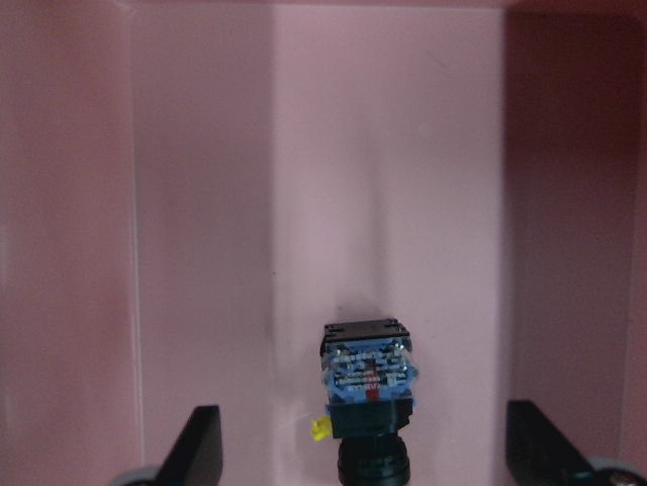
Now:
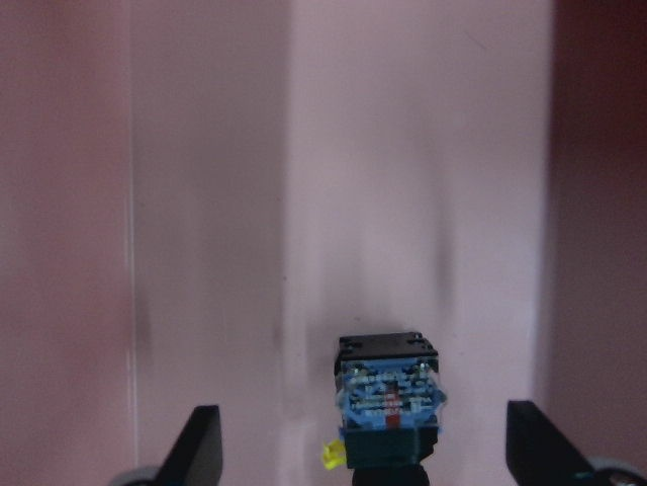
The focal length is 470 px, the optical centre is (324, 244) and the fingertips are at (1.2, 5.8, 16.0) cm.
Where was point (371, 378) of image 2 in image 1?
[352, 357]
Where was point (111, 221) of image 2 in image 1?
[118, 222]
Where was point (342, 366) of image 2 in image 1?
[326, 347]
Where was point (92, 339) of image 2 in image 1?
[104, 329]
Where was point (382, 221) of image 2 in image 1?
[359, 221]
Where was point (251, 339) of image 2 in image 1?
[245, 330]
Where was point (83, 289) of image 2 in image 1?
[96, 283]
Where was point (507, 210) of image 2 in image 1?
[470, 208]
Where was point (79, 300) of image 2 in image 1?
[93, 293]
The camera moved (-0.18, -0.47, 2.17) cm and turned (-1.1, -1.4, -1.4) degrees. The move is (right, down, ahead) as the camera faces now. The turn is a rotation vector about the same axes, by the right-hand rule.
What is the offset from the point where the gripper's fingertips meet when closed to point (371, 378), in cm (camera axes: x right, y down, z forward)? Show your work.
In image 1: (352, 357)
Lens distortion: small
Corrected for the turn = (352, 357) rotated by (1.1, 1.4, 1.4) degrees = (361, 348)
Shift in y = 348 - 378 = -30 px
Pixels from centre = 348 - 244 = 104 px
Depth = (focal length × move down - pixels from centre × move ahead) / shift = (470 × (-0.47) - 104 × 2.17) / (-30) = (-220.9 - 225.68) / (-30) = -446.58 / (-30) = 14.9 cm
Right of the camera = (x - centre x) × depth / focal length = (371 - 324) × 14.9 / 470 = 1.5 cm
Down from the camera = (y - centre y) × depth / focal length = (378 - 244) × 14.9 / 470 = 4.2 cm
Offset = (right, down, depth) - fingertips = (1.5, 4.2, 14.9) - (1.2, 5.8, 16.0) = (0.3, -1.6, -1.1) cm
Between the fingers? maybe
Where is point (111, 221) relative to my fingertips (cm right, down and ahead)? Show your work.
In image 1: (118, 222)
Lens distortion: small
Corrected for the turn = (118, 222) rotated by (1.1, 1.4, 1.4) degrees = (132, 208)
Shift in x = 132 - 111 = 21 px
Pixels from centre = 132 - 324 = -192 px
Depth = (focal length × move right - pixels from centre × move ahead) / shift = (470 × (-0.18) - (-192) × 2.17) / 21 = (-84.6 - (-416.64)) / 21 = 332.04 / 21 = 15.8 cm
Right of the camera = (x - centre x) × depth / focal length = (111 - 324) × 15.8 / 470 = -7.2 cm
Down from the camera = (y - centre y) × depth / focal length = (221 - 244) × 15.8 / 470 = -0.8 cm
Offset = (right, down, depth) - fingertips = (-7.2, -0.8, 15.8) - (1.2, 5.8, 16.0) = (-8.4, -6.6, -0.2) cm
Between the fingers? no
